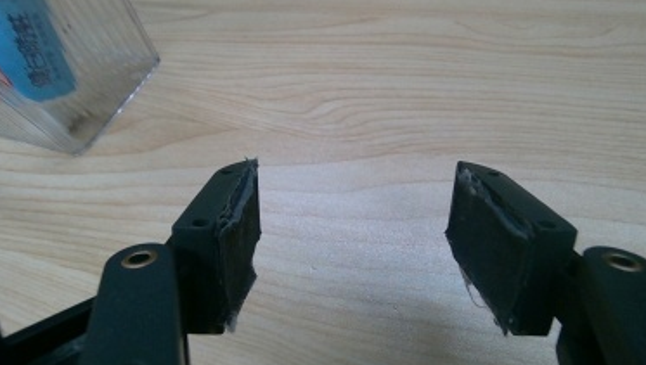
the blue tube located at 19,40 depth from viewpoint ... 0.156 metres
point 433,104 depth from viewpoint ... 0.180 metres
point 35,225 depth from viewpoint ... 0.178 metres
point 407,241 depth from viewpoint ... 0.146 metres
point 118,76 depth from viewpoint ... 0.205 metres
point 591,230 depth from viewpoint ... 0.138 metres
